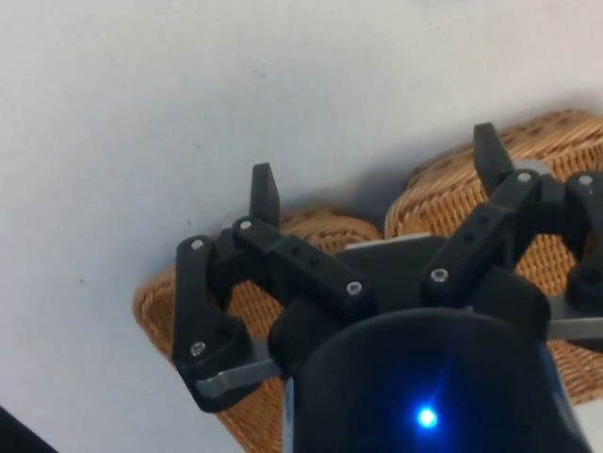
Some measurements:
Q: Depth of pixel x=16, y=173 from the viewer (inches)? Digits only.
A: 16.8
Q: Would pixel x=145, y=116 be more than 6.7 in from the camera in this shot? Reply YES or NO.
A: YES
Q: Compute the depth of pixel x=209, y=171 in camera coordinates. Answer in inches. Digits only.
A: 17.0
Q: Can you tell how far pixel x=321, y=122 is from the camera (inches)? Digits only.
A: 16.1
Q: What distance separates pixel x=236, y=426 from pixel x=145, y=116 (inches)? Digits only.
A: 11.7
